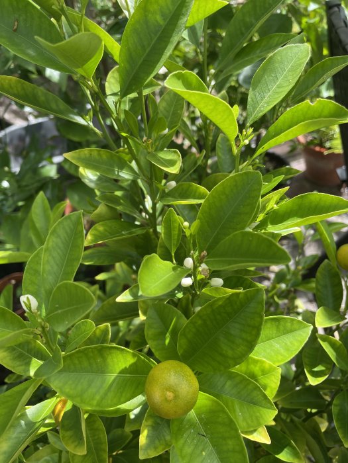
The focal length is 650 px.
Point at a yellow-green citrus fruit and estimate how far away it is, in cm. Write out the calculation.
Location: (172, 389)
Endpoints: (170, 419), (172, 360)
Apparent span = sqrt((172 - 170)^2 + (419 - 360)^2) = 59 px
True span ≈ 3.5 cm
Depth = focal length * true span / apparent span = 650 * 3.5 / 59 = 38.6 cm
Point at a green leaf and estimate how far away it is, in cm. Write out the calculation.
Location: (101, 376)
Endpoints: (48, 381), (148, 371)
Apparent span = sqrt((148 - 48)^2 + (381 - 371)^2) = 100 px
True span ≈ 6.1 cm
Depth = focal length * true span / apparent span = 650 * 6.1 / 100 = 39.6 cm
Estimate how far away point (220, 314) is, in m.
0.40
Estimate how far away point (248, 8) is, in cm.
51.7
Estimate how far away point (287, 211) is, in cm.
44.4
